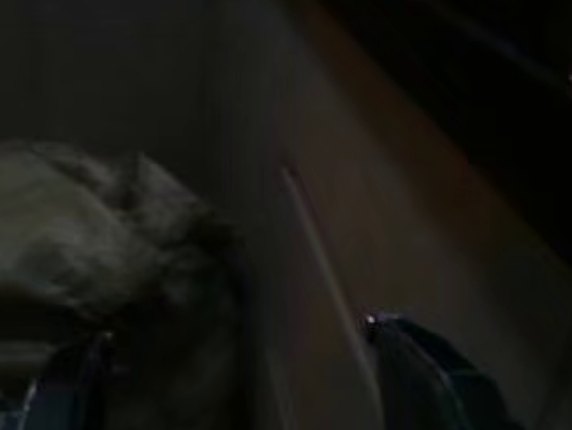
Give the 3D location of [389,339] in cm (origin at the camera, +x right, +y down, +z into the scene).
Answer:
(1.5, 1.9, 10.7)

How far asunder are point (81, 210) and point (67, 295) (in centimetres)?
12.5

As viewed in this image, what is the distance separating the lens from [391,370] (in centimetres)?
10.6

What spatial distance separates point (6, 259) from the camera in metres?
0.809

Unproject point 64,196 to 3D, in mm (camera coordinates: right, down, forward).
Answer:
(-286, -24, 888)

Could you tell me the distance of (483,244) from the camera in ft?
1.035

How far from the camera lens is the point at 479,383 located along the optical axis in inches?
3.49

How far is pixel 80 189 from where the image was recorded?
0.900 meters

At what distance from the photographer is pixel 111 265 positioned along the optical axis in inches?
32.31

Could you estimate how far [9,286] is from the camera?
31.36 inches

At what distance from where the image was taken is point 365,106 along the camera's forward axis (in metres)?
0.483

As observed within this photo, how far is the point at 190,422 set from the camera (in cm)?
92.7

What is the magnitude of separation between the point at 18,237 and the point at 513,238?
680mm

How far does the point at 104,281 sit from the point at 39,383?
749 mm

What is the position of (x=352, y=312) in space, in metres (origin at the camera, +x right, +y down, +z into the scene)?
(0.047, 0.071, 0.520)
